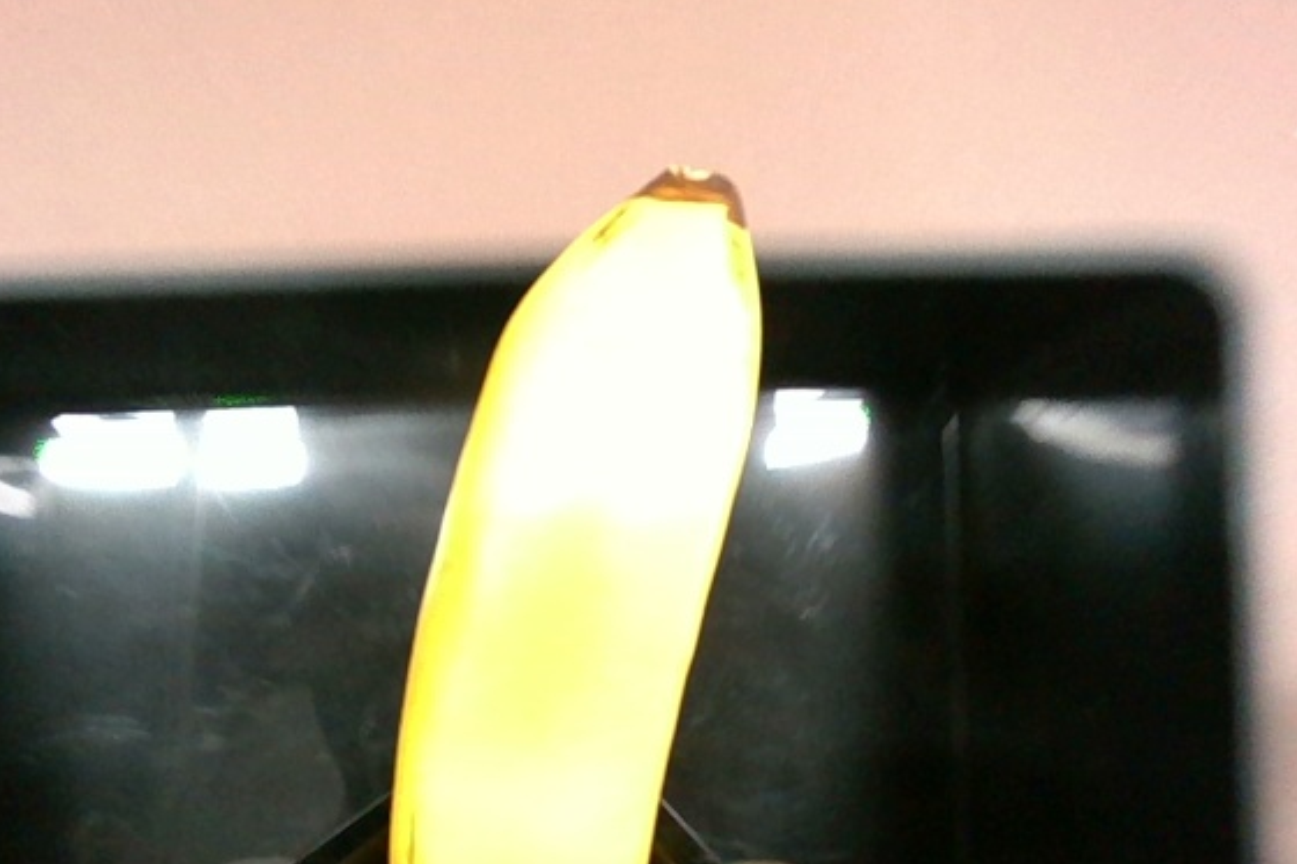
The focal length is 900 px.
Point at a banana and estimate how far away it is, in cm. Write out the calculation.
Location: (603, 457)
Opposite edges: (424, 591), (696, 635)
Span in the image = √((696 - 424)² + (635 - 591)²) = 276 px
Actual span ≈ 3.6 cm
Depth = focal length · actual span / span in the image = 900 · 3.6 / 276 = 11.7 cm
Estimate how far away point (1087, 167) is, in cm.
24.7
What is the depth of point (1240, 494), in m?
0.154
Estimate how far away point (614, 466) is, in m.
0.108
